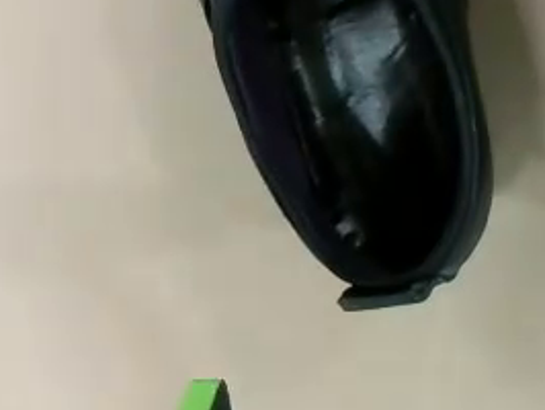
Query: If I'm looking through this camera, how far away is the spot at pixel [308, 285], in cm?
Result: It's roughly 32.8 centimetres from the lens.
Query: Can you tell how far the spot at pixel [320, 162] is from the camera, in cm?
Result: It's roughly 22.0 centimetres from the lens.
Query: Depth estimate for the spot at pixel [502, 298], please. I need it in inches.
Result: Maybe 11.9 inches.
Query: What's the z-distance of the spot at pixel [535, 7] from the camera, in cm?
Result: 25.3 centimetres, roughly.
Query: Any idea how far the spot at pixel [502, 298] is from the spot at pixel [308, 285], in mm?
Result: It's about 85 millimetres.
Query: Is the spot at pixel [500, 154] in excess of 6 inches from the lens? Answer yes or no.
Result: Yes.
